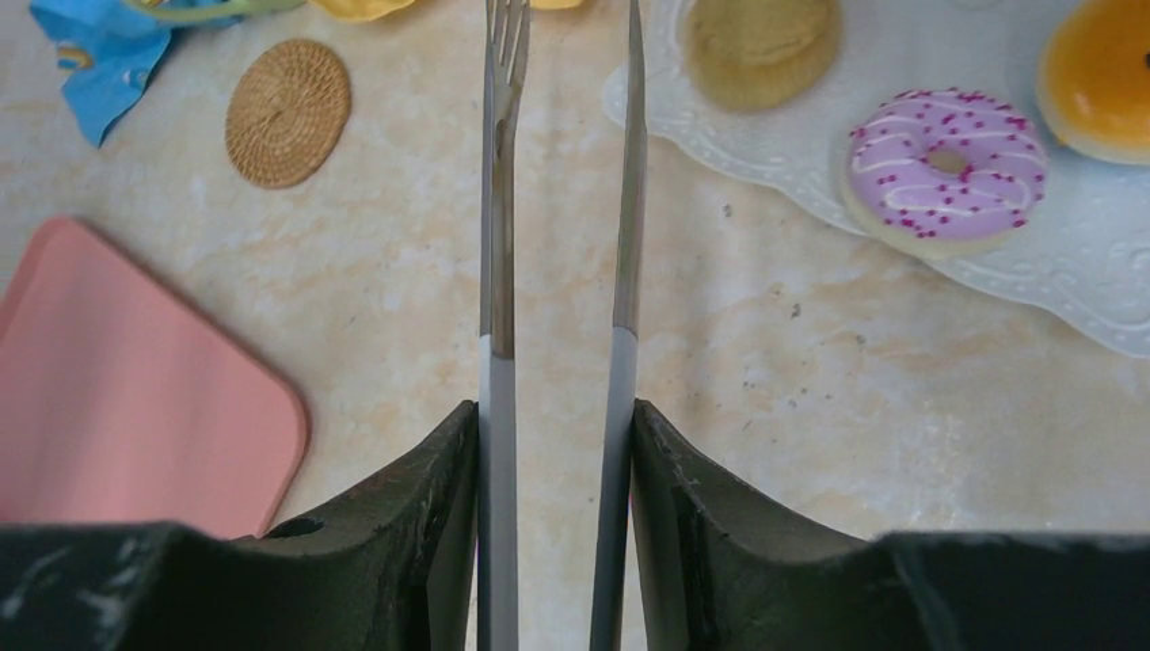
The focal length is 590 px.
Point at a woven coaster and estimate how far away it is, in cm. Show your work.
Position in the image: (289, 107)
Opposite edges: (252, 182), (321, 45)
Size in pixels = sqrt((321 - 252)^2 + (182 - 45)^2) = 153 px
Physical size ≈ 9.8 cm
Distance = focal length * physical size / size in pixels = 590 * 9.8 / 153 = 37.8 cm
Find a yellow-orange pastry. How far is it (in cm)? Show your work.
Position in the image: (760, 41)
Opposite edges: (685, 56), (836, 56)
Size in pixels = 836 - 685 = 151 px
Physical size ≈ 6.3 cm
Distance = focal length * physical size / size in pixels = 590 * 6.3 / 151 = 24.6 cm
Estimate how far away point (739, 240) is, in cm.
27.4
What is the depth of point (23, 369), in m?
0.439
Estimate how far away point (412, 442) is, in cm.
32.2
